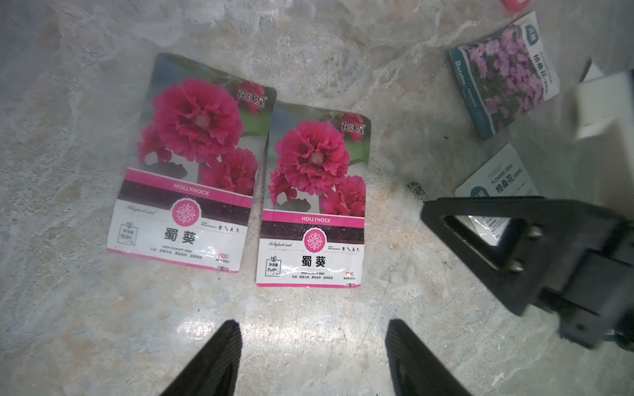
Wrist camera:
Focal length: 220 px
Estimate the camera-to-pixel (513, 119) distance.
11.7 inches
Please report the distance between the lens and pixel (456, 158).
10.8 inches
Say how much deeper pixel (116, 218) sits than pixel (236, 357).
4.2 inches
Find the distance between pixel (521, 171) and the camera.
11.7 inches
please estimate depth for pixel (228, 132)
8.5 inches
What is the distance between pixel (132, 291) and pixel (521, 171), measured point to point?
18.3 inches
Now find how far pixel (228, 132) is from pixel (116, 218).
4.8 inches
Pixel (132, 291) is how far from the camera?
7.8 inches
